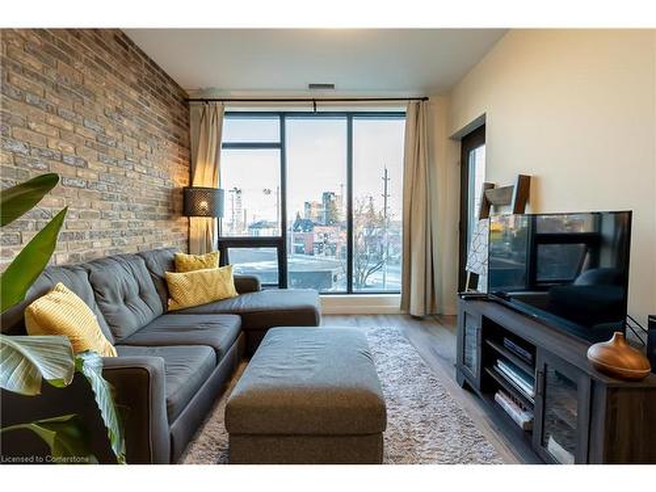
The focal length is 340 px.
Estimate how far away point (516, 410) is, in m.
1.712
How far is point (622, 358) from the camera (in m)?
1.158
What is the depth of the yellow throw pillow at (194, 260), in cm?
313.6
